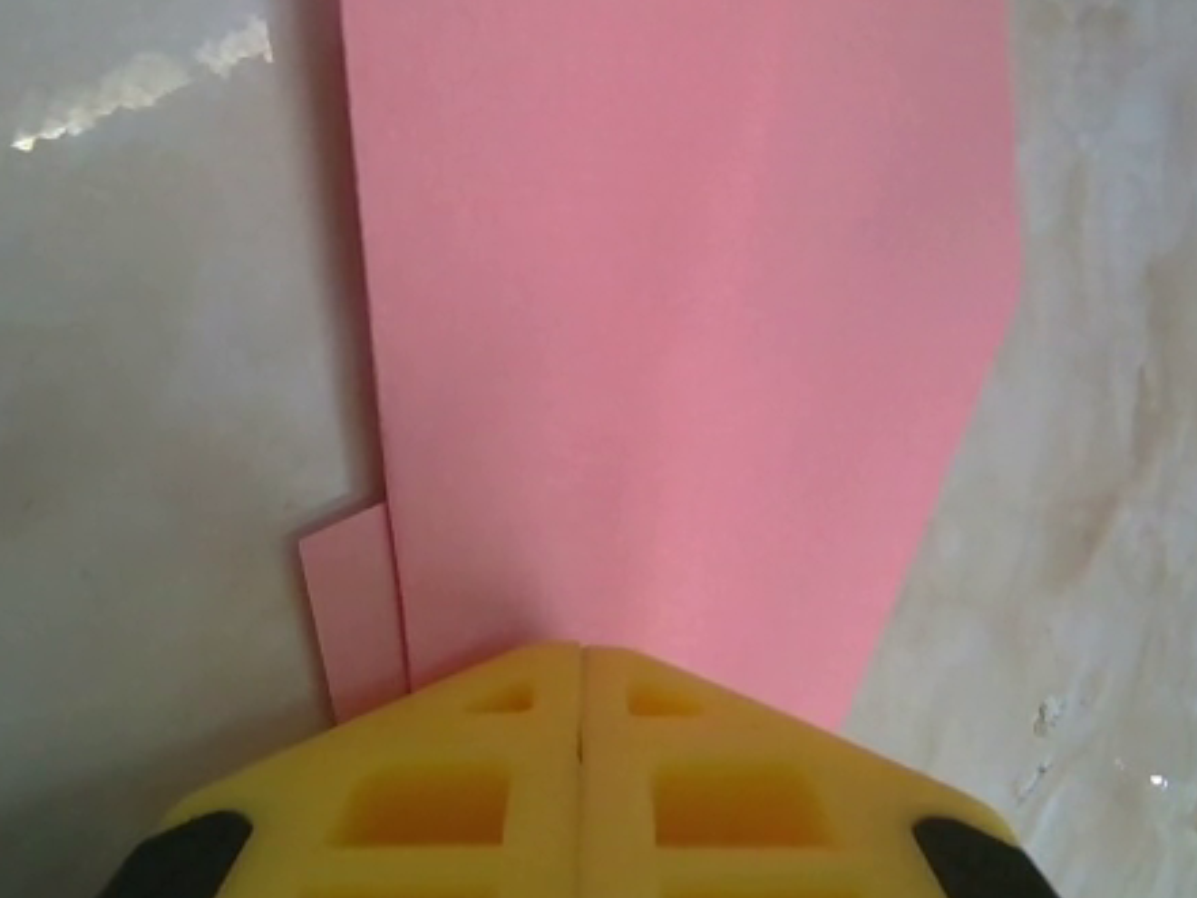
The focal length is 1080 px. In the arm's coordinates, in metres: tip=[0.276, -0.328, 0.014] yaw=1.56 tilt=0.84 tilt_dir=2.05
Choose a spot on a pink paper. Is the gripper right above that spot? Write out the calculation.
Pink paper: at (346, 559)
Spot straight below the gripper: (555, 689)
Error right in the image ≈ -0.020 m
Error up in the image ≈ 0.016 m
Image right, in the arm's axes = (cos(yaw), sin(yaw)) = (cos(1.56), sin(1.56)) = (0.011, 1.000)
Image up, in the arm's axes = (-sin(yaw), cos(yaw)) = (-1.000, 0.011)
Move = error right × image right + error up × image up = -0.020 × (0.011, 1.000) + 0.016 × (-1.000, 0.011) = (-0.016, -0.020) m
New position = tip + move = (0.276, -0.328) + (-0.016, -0.020) = (0.260, -0.348) m
Distance to move = √((-0.016)² + (-0.020)²) = 0.026 m
Lined up (within 0.02 m)? 0.026 ≥ 0.02, so no
